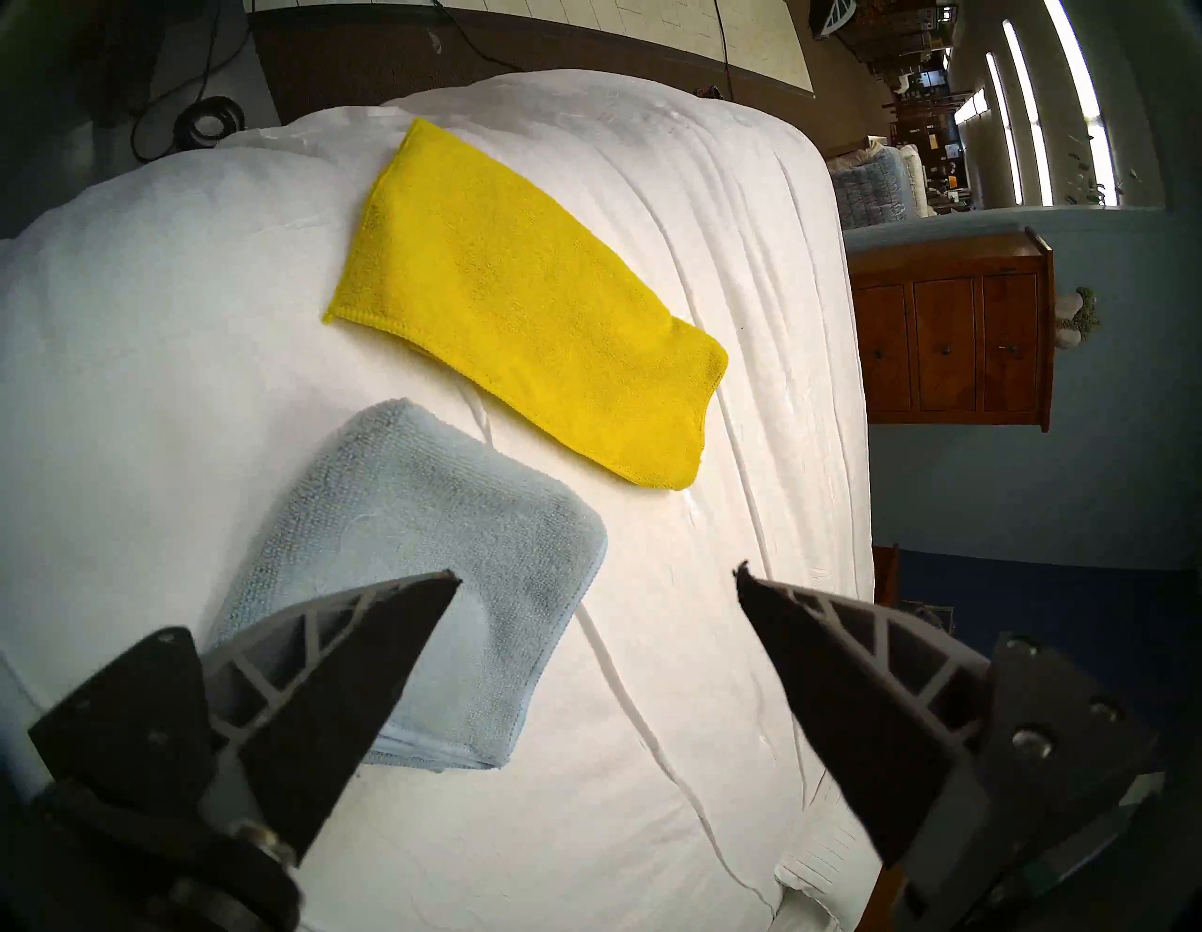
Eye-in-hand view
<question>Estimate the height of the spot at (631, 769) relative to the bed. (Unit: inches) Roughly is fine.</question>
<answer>0</answer>
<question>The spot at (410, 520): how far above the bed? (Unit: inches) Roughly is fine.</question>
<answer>1</answer>
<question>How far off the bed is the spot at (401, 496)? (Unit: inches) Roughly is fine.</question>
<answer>1</answer>
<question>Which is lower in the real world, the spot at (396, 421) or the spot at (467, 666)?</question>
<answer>spot at (467, 666)</answer>
